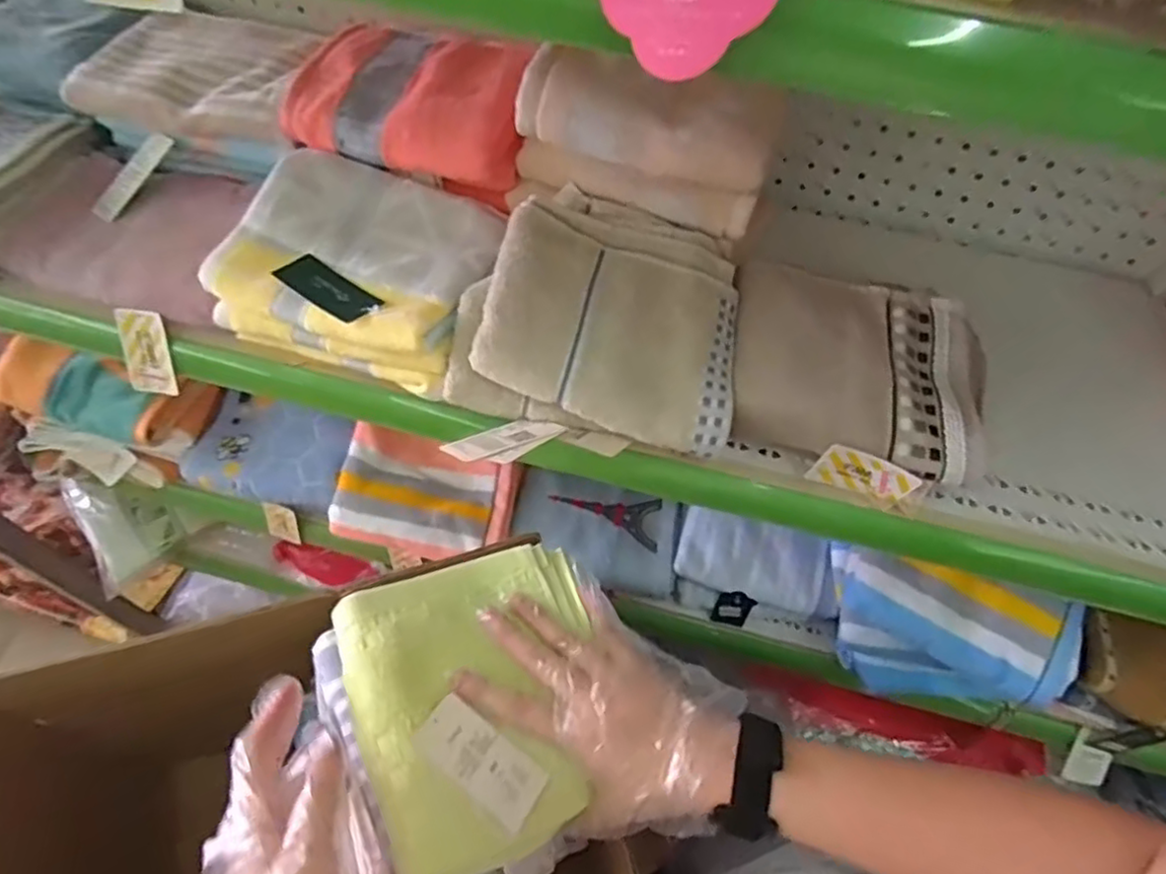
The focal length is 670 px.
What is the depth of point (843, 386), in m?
0.485
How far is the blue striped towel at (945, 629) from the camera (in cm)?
67.0
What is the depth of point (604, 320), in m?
0.471
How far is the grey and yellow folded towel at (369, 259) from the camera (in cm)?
52.3
